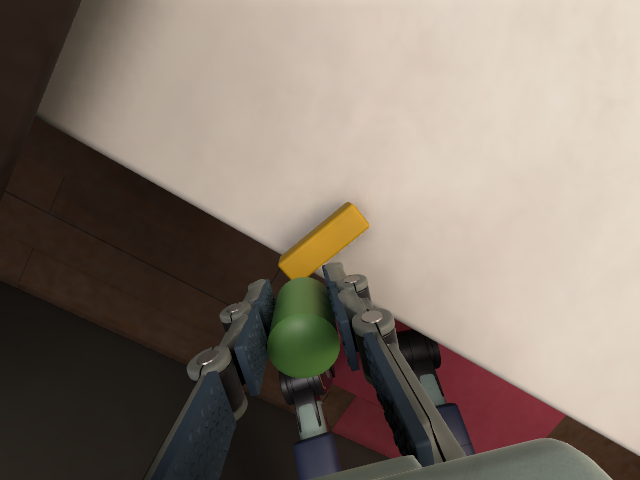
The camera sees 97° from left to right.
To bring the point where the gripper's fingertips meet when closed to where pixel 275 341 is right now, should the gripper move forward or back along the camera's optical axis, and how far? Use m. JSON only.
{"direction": "back", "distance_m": 0.030}

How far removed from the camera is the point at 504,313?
285 millimetres

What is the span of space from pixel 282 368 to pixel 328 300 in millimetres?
46

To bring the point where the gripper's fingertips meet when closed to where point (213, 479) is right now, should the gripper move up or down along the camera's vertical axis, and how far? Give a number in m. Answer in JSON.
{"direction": "down", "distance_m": 0.033}

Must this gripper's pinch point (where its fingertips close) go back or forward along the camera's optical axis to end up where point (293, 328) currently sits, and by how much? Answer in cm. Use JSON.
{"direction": "back", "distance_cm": 3.2}

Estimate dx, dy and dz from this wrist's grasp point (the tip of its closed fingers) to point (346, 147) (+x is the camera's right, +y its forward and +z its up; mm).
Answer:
(34, 73, 114)

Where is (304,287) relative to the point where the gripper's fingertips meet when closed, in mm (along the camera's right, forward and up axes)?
(3, 2, 9)

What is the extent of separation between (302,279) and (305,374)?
0.06 metres

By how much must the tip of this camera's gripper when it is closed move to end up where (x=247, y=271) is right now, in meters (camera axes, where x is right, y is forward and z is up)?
(-0.252, 0.871, -0.078)

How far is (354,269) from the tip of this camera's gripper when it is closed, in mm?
108

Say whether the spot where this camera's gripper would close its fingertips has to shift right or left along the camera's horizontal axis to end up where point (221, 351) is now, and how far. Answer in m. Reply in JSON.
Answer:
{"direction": "left", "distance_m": 0.026}

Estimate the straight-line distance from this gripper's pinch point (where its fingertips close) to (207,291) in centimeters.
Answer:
97.7

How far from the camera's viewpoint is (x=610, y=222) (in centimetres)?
27.0

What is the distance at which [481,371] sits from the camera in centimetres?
119.7

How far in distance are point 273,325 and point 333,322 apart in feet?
0.10

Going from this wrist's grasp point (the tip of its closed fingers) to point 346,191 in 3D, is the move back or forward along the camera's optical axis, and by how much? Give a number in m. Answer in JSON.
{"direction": "forward", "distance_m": 0.081}

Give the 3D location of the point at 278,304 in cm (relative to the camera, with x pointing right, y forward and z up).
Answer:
(-2.4, 16.2, -3.7)

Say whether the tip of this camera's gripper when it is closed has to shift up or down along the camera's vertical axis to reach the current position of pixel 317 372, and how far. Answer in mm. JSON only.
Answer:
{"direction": "down", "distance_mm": 29}

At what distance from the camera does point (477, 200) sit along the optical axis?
256 mm

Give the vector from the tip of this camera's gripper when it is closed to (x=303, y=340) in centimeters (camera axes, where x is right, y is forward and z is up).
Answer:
(0.4, -3.1, -1.1)
